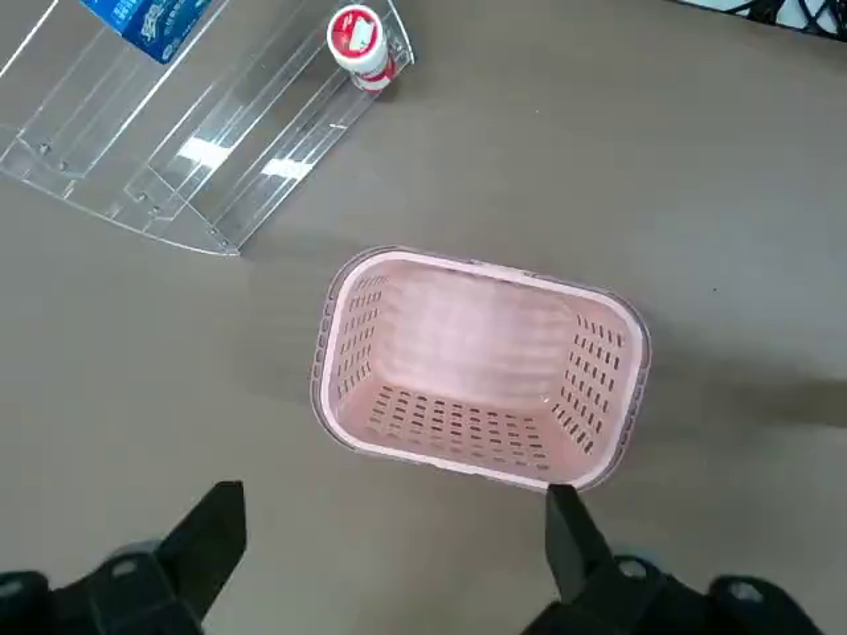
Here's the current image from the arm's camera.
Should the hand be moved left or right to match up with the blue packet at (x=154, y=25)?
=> Left for the blue packet at (x=154, y=25).
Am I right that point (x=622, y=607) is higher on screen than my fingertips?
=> No.
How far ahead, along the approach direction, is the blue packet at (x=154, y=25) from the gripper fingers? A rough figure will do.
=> Close to 10in.
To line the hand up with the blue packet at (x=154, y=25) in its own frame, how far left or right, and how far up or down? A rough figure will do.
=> Move the gripper 8in to the left and 10in up.
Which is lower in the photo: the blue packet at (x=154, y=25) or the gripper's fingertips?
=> In the photo, the gripper's fingertips appear lower than the blue packet at (x=154, y=25).
